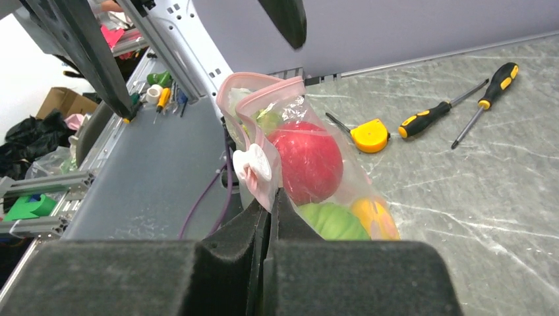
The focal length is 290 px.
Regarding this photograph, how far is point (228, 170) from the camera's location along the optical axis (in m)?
0.54

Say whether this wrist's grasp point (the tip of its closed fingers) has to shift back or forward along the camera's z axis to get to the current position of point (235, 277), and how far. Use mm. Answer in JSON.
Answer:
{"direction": "back", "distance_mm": 102}

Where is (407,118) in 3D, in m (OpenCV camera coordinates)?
(0.223, -0.069, 0.517)

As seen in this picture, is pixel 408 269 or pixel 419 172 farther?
pixel 419 172

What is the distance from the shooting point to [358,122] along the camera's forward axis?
0.55m

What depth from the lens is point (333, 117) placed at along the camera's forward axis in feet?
1.88

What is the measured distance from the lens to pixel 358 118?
553 mm

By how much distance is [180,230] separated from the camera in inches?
20.09

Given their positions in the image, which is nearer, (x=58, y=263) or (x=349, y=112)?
(x=58, y=263)

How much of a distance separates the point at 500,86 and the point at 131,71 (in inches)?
52.00

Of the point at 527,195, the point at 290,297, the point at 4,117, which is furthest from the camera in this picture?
the point at 4,117

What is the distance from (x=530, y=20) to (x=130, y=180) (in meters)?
0.91

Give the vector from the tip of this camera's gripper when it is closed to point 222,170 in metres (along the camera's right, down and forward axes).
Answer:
(-0.117, 0.009, 0.416)

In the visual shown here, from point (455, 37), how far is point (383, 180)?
39.4cm

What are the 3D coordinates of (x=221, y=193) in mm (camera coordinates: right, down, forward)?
(-119, 68, 535)

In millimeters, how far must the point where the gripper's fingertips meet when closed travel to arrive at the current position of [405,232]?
315

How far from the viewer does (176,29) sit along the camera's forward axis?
0.40 metres

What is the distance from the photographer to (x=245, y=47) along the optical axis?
0.68 metres

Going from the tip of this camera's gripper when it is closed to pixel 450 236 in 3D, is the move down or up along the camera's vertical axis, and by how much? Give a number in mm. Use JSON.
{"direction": "down", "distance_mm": 87}

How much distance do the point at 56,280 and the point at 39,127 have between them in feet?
8.95

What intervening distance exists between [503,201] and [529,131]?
0.13 meters

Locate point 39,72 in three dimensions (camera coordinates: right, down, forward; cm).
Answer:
(-195.8, -67.0, 225.6)

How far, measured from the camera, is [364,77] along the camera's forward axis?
0.62 m

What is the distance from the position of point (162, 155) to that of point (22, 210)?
379mm

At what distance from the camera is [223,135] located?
0.64 metres

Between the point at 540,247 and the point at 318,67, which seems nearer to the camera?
the point at 540,247

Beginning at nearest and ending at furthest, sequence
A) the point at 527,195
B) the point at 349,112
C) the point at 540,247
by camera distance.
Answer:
the point at 540,247
the point at 527,195
the point at 349,112
